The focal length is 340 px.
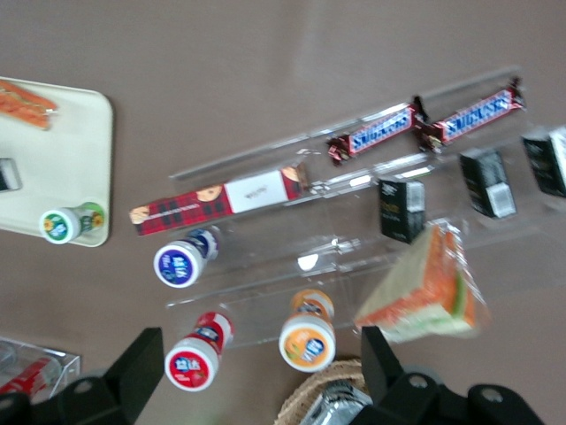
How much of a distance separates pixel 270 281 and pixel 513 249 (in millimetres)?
381

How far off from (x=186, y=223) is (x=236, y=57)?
0.860 feet

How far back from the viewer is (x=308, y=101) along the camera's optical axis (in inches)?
20.12

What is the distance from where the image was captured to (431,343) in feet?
1.844

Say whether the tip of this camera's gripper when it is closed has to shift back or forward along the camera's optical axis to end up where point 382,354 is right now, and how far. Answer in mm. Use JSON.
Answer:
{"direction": "back", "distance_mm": 42}

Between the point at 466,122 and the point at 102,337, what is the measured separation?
28.39 inches

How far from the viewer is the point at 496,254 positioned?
0.516m

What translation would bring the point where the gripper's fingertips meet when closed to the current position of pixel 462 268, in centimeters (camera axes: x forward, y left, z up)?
(17.9, -18.2, -0.2)

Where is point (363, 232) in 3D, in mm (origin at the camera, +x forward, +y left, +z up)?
(538, -120, -31)

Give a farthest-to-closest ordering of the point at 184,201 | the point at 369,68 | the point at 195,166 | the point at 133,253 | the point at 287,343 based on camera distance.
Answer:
the point at 133,253 → the point at 195,166 → the point at 369,68 → the point at 184,201 → the point at 287,343

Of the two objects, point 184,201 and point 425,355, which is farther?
point 425,355

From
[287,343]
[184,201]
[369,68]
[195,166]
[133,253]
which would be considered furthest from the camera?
[133,253]

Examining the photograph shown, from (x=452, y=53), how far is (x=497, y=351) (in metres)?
0.466

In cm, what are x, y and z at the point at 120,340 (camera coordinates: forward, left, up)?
(64.6, 31.7, -24.3)

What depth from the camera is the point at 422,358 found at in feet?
1.868

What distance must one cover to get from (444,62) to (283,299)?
0.438 m

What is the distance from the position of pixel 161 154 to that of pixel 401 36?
407 mm

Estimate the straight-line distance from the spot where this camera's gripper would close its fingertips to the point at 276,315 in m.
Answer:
0.452

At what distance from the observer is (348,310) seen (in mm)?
570

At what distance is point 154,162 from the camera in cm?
56.5

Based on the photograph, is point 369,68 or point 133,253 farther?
point 133,253

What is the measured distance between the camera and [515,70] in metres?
0.465

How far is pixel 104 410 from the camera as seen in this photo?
83 millimetres

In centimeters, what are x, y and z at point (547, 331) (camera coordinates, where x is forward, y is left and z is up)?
(52.9, -40.9, -18.6)

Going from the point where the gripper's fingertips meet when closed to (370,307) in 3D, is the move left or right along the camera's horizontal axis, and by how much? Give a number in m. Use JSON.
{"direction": "right", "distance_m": 0.103}

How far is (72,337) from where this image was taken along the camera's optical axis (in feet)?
2.166

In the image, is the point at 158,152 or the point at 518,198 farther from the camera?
the point at 158,152
